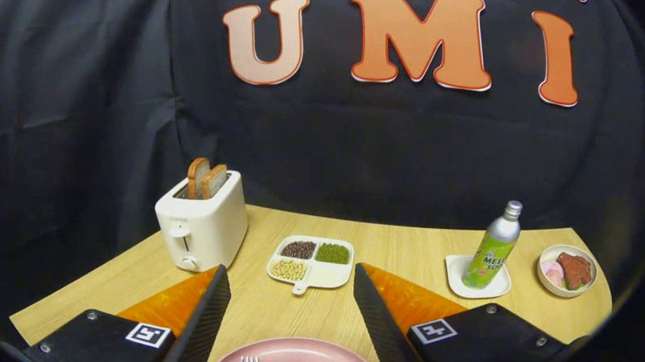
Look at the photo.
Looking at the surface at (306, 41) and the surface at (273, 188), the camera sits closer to the surface at (306, 41).
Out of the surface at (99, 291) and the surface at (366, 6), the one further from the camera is the surface at (366, 6).
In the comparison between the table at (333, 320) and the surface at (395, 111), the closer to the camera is the table at (333, 320).
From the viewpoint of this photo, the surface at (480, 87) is 512 mm away.
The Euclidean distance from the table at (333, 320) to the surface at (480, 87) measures 634 mm.
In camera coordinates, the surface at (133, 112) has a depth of 702 mm.
